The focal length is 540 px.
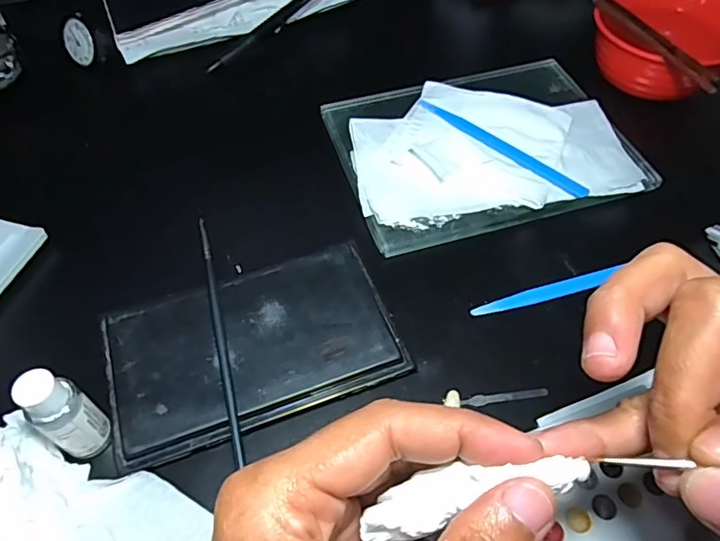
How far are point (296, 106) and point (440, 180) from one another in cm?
18.6

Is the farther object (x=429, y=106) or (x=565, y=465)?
(x=429, y=106)

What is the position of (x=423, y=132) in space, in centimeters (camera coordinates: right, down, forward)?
(4.5, -9.7, 38.3)

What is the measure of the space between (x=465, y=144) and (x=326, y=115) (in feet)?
0.36

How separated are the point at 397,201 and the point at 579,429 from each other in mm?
208

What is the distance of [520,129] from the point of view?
382mm

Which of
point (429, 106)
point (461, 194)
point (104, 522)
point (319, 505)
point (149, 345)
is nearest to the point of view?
point (319, 505)

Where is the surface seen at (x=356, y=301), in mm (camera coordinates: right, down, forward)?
(-2, 17, 306)

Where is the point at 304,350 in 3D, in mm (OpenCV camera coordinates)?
(-29, 42, 287)

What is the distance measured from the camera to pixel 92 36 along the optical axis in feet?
1.44

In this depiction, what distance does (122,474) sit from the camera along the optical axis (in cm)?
25.8

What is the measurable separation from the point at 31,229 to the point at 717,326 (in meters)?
0.37

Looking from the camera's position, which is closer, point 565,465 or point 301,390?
point 565,465

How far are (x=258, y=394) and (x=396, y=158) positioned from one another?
0.18 metres

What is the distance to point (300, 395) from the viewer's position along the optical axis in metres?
0.28

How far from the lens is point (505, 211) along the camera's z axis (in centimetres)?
35.2

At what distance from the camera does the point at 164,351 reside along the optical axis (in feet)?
0.94

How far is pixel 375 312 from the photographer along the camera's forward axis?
0.30 m

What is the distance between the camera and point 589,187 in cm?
35.3

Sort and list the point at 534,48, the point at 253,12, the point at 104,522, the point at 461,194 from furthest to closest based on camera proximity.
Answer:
1. the point at 534,48
2. the point at 253,12
3. the point at 461,194
4. the point at 104,522

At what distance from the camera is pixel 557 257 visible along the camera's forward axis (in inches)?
13.47

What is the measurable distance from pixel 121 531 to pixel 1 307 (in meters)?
0.17

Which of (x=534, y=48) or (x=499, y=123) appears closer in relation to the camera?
(x=499, y=123)
